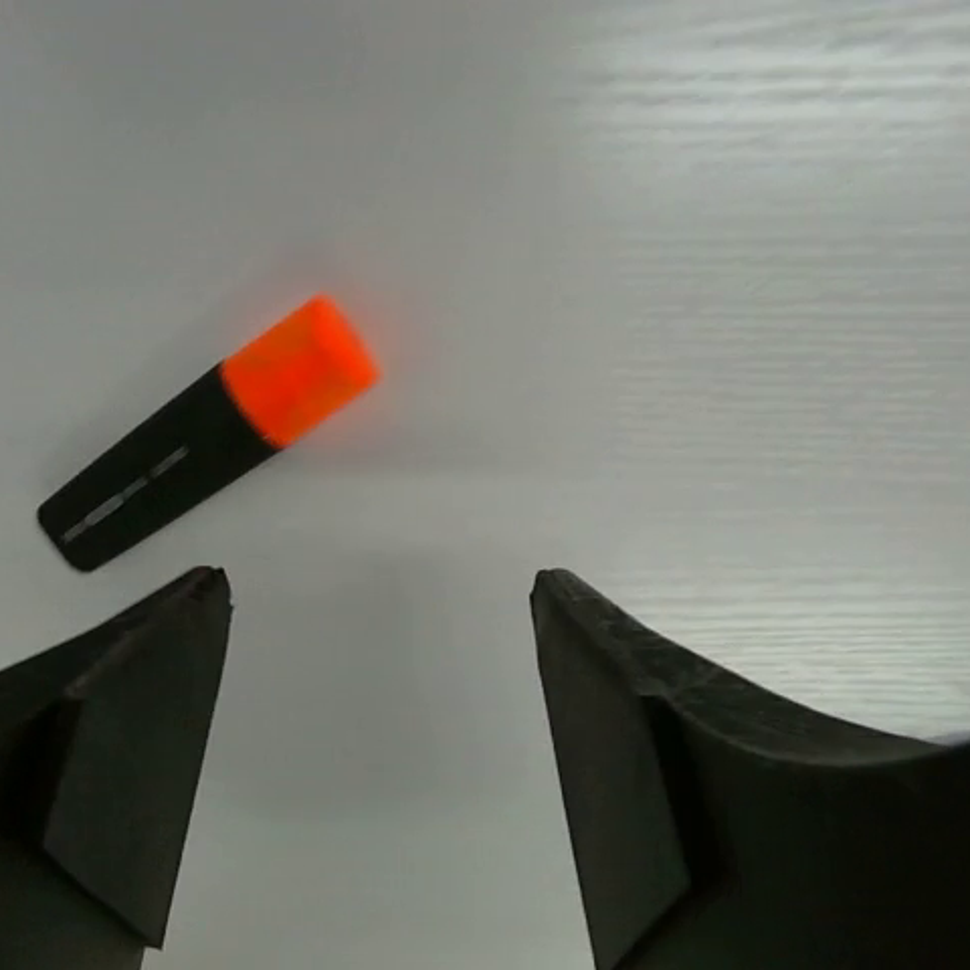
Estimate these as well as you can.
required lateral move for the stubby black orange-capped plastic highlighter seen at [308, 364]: left
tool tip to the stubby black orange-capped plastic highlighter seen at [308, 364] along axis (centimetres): 6.6
